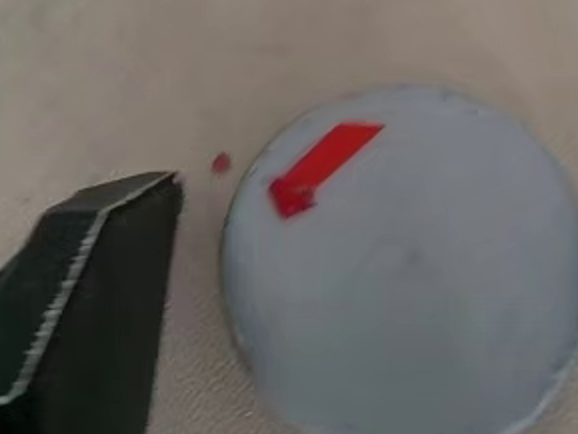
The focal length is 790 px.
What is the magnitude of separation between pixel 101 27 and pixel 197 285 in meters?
0.043

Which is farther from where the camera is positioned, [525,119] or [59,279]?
[525,119]

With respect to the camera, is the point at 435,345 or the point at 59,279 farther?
the point at 435,345

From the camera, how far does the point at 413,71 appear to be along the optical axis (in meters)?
0.112

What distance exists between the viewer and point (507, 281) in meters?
0.097

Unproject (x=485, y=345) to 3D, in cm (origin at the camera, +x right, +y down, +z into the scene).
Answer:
(2.3, 1.5, 9.4)

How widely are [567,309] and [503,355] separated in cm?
1.0

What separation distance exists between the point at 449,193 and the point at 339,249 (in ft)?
0.053

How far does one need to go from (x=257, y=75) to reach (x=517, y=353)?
5.2 centimetres

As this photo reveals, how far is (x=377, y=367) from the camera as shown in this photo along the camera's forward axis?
0.093 m

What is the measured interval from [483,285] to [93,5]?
0.232 ft

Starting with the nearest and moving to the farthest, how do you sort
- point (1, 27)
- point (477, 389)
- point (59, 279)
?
point (59, 279) → point (477, 389) → point (1, 27)

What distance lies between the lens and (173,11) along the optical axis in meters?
0.118

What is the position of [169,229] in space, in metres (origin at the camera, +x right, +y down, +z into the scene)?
(-0.015, 0.001, 0.103)

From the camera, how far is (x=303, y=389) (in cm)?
9.3

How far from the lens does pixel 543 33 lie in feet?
0.379

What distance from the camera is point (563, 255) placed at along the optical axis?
0.098 metres

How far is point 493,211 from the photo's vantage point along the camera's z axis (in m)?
0.100

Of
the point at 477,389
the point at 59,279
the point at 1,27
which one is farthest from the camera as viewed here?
the point at 1,27

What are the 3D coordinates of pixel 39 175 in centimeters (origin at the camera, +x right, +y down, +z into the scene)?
(-3.4, -0.6, 11.1)

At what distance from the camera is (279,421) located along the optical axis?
0.315 ft

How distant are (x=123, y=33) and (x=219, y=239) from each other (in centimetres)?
3.6
